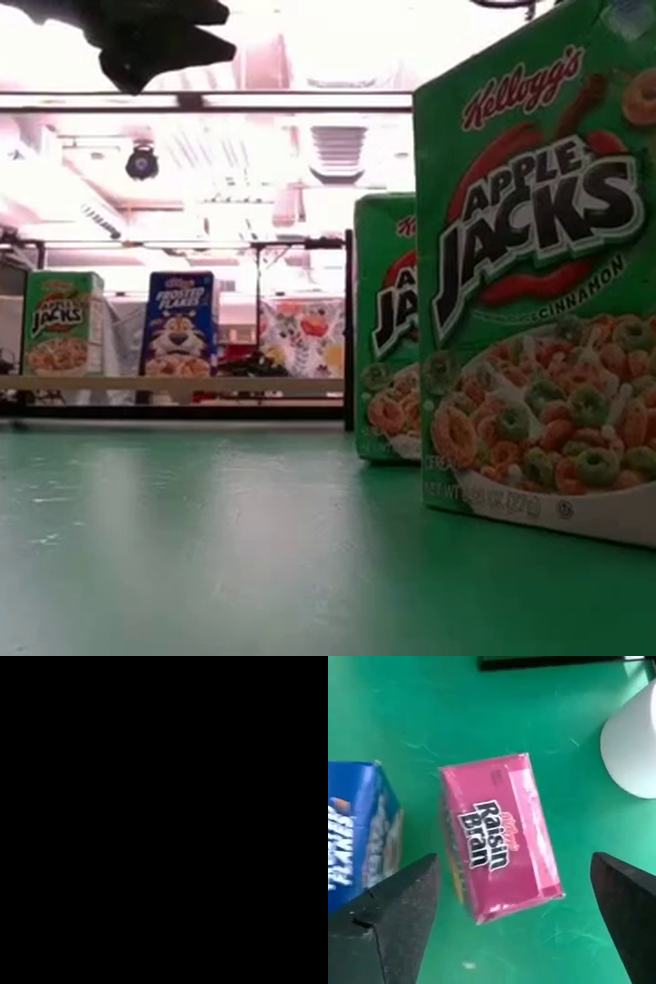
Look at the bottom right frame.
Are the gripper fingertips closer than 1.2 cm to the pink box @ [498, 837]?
no
